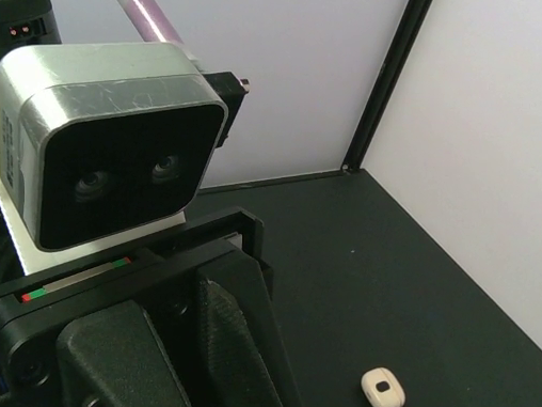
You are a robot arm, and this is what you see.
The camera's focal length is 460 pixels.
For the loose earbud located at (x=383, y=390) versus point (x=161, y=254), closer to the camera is point (x=161, y=254).
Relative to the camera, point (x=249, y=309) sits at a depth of 13.8 centimetres.
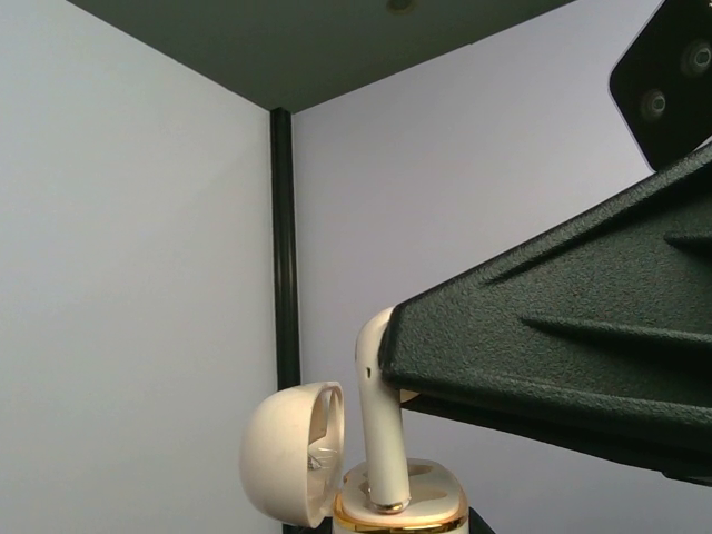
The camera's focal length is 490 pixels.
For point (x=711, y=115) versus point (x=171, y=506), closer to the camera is point (x=711, y=115).
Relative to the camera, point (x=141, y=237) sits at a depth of 67.2 centimetres.
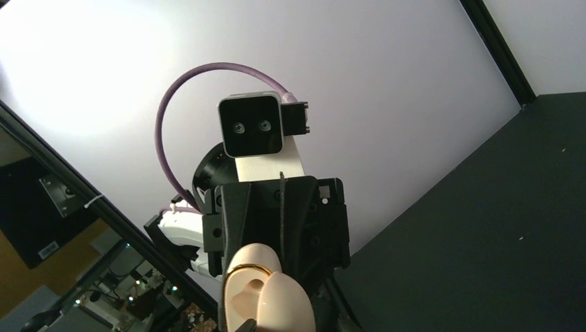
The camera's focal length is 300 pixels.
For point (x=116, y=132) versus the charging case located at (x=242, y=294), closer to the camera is the charging case located at (x=242, y=294).
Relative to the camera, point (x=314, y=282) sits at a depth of 19.5 centimetres.
